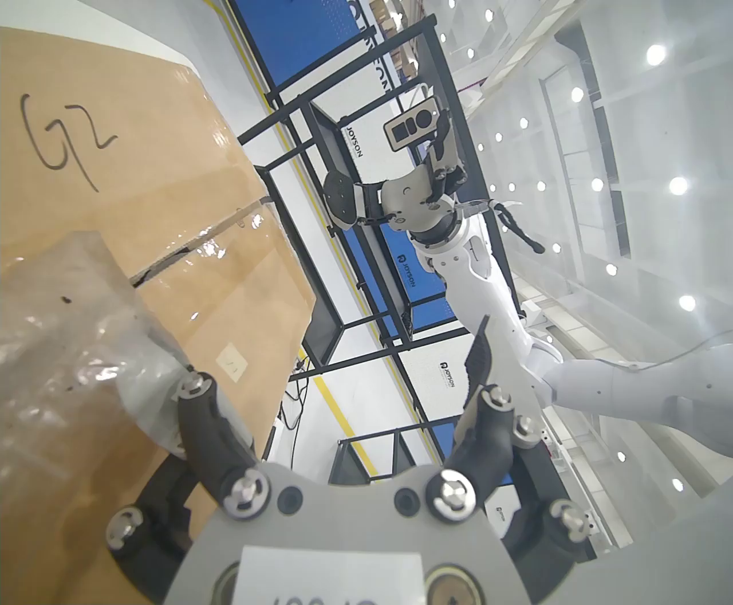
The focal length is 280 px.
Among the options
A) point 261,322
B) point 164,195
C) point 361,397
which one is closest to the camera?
point 164,195

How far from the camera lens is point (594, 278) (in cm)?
445.6

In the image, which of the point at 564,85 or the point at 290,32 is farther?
the point at 564,85

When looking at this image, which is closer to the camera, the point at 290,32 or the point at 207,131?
the point at 207,131

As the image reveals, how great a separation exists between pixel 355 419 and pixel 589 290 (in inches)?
195.40

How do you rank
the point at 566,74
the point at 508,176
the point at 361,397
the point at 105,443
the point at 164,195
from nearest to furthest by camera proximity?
1. the point at 105,443
2. the point at 164,195
3. the point at 361,397
4. the point at 566,74
5. the point at 508,176

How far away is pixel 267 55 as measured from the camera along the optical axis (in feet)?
8.001

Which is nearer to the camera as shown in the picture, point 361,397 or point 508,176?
point 361,397

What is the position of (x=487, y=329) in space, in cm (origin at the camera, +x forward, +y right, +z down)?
(11.1, 5.6, 0.9)

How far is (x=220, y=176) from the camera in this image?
0.208m

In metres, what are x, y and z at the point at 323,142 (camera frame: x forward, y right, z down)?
(0.718, -0.071, -0.439)

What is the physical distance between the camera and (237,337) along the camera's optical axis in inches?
6.97

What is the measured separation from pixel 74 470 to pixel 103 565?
1.32 inches

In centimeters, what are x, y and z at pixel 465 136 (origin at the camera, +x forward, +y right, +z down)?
(65.4, 28.2, -42.0)

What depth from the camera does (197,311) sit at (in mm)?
151

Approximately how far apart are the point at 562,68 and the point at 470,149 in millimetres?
4987

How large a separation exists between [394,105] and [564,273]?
170.50 inches

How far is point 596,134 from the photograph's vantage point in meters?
3.536

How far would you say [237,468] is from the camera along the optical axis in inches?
2.59

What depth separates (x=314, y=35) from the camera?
232.2 centimetres

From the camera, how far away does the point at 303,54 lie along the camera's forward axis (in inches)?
94.46

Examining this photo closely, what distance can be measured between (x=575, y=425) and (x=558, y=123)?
4625mm
